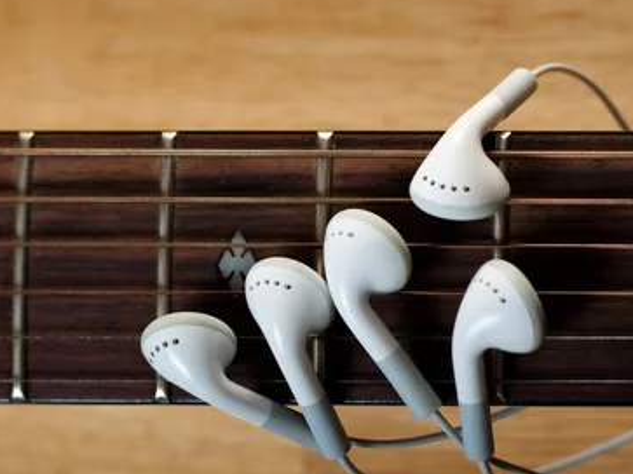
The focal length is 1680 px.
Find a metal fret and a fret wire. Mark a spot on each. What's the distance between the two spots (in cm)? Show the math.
Metal fret: pixel (20, 265), depth ~ 31.2 cm
Fret wire: pixel (164, 248), depth ~ 30.9 cm
Difference across the image ~ 2.7 cm
Depth difference = 31.2 - 30.9 = 0.3 cm
Total distance = sqrt(difference across the image**2 + depth difference**2) = sqrt(2.7**2 + 0.3**2) = 2.7 cm
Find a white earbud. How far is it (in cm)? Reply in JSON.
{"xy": [368, 276], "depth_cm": 28.6}
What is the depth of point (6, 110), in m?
0.37
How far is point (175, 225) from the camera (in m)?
0.31
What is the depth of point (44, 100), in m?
0.37
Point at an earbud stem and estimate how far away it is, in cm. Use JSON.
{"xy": [389, 356], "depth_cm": 29.1}
